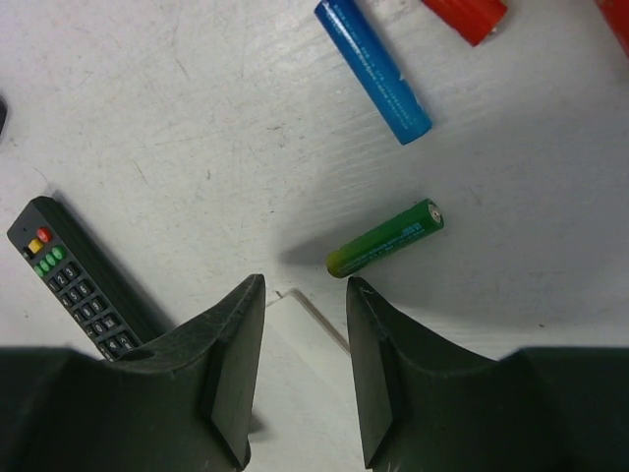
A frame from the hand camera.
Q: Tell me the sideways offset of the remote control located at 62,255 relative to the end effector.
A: 12.1 centimetres left
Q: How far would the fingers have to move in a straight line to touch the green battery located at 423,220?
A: 5.3 centimetres
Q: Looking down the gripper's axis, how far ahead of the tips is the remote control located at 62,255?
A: 3.3 centimetres
